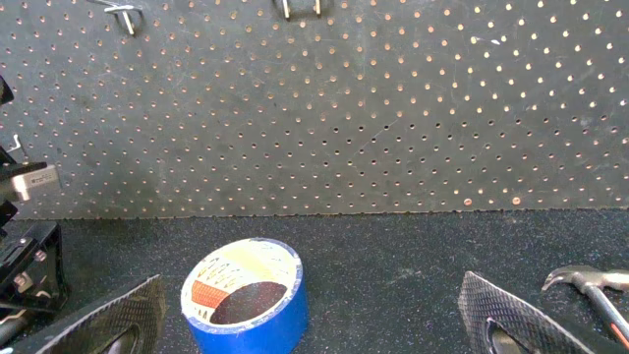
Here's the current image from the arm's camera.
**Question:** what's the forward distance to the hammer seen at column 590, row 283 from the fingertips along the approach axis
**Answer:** 11.1 centimeters

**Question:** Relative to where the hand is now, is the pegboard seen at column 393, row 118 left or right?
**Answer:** right

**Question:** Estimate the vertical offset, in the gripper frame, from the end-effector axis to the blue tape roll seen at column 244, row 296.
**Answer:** down 15.4 centimeters

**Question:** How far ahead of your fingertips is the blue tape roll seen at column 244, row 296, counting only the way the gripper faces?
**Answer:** 12.9 centimeters

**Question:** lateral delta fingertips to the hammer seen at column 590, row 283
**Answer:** right 21.3 centimeters

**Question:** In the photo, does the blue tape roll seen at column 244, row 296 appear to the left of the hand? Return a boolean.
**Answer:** true

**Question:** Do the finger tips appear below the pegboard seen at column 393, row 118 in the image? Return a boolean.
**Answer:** true

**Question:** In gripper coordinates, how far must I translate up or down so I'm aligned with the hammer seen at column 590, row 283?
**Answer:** down 11.5 centimeters

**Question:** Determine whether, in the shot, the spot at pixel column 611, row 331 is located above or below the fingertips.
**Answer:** below

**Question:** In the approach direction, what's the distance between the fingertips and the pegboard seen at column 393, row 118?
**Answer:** 23.7 centimeters

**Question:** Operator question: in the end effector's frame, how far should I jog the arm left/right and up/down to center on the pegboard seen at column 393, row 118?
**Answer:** right 7.5 centimeters, then down 2.3 centimeters

